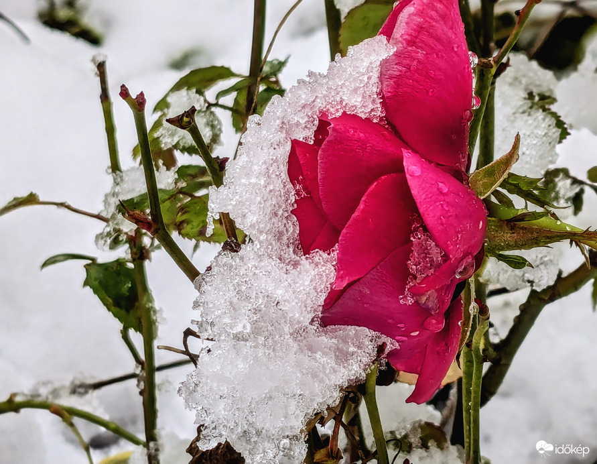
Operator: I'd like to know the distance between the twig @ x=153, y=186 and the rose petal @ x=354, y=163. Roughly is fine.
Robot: 2 in
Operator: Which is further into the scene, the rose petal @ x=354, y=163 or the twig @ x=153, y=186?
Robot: the twig
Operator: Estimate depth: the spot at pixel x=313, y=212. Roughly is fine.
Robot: 7 in
